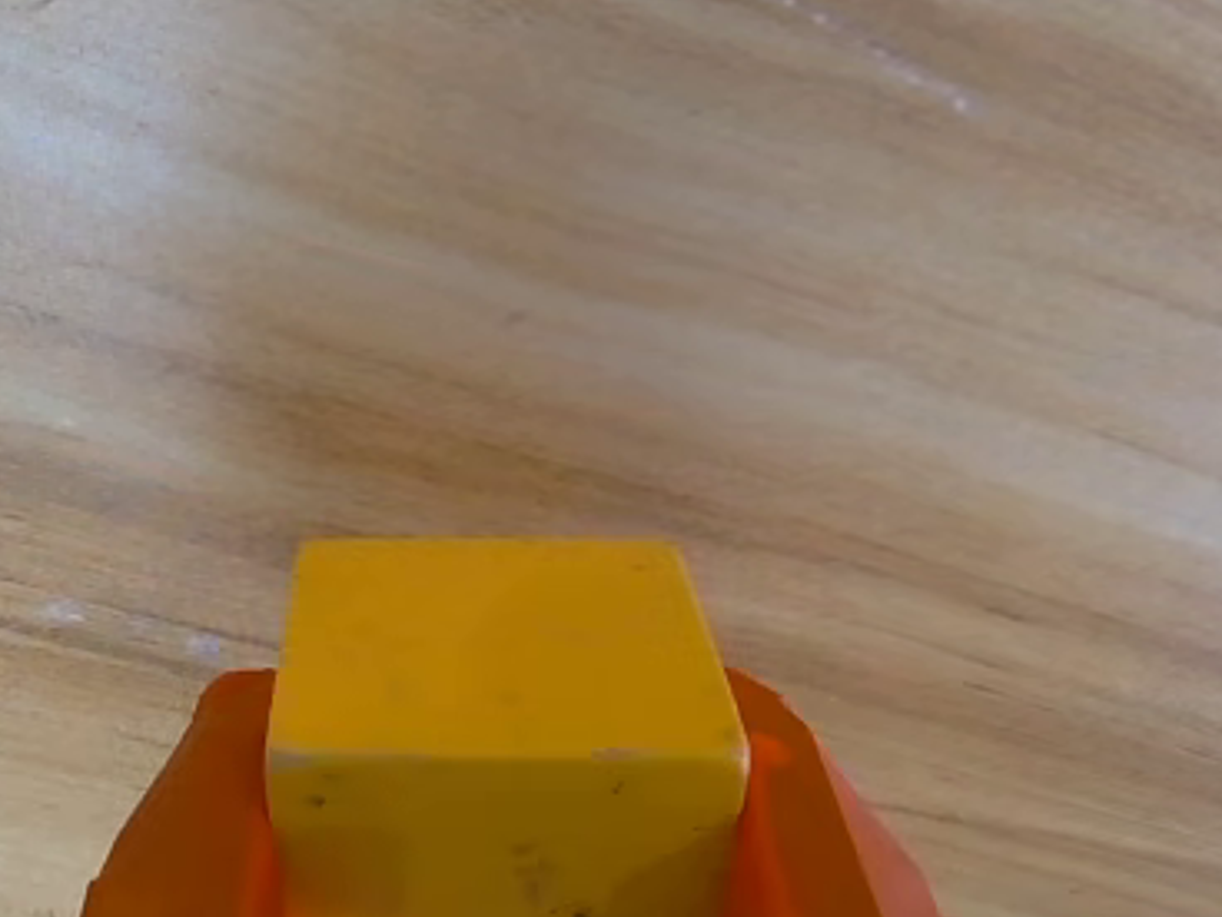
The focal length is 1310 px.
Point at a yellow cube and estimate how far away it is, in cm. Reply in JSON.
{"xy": [506, 732], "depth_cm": 11.2}
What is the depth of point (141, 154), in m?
0.142
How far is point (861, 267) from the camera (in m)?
0.155
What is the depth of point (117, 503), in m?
0.164
